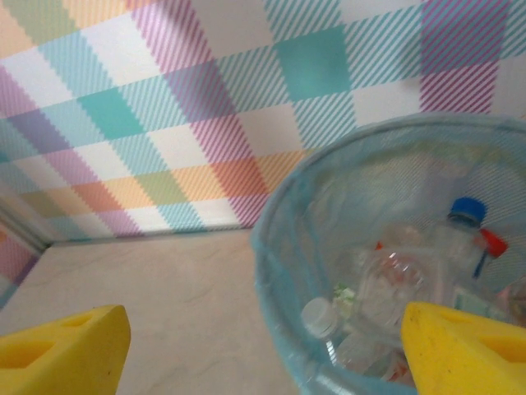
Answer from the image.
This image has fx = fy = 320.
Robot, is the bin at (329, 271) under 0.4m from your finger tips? Yes.
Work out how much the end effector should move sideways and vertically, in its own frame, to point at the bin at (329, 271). Right 0.075m; down 0.157m.
